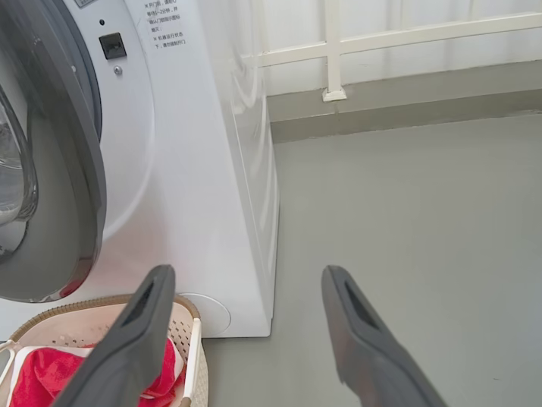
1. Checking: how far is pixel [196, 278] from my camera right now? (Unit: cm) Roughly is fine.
54 cm
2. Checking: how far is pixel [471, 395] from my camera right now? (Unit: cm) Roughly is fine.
51 cm
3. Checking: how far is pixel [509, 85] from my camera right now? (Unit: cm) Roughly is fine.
124 cm
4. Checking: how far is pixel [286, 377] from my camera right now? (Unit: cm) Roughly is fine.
56 cm
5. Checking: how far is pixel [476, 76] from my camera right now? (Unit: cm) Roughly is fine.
135 cm
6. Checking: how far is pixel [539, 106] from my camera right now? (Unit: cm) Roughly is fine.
122 cm
